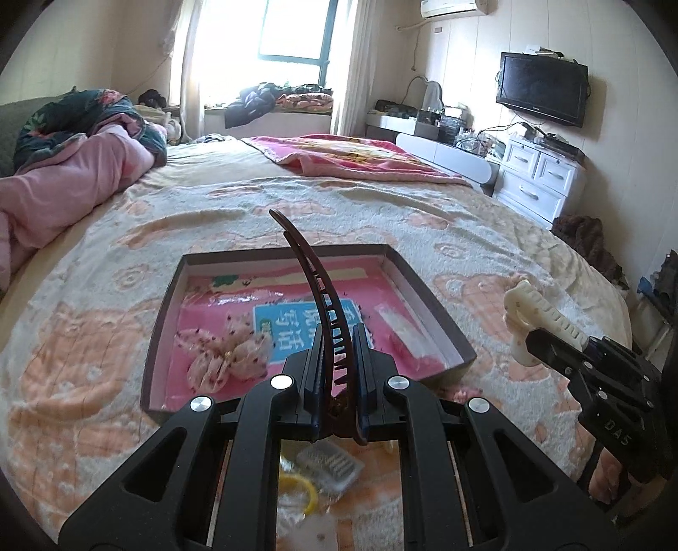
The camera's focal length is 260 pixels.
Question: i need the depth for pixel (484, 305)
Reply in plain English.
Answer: It's about 34.8 centimetres away.

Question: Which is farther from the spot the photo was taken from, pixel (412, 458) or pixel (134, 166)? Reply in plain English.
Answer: Pixel (134, 166), it's more distant.

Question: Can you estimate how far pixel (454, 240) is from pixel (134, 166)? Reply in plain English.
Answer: It's about 97.8 centimetres.

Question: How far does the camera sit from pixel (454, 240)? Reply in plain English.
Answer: Its depth is about 51.8 centimetres.

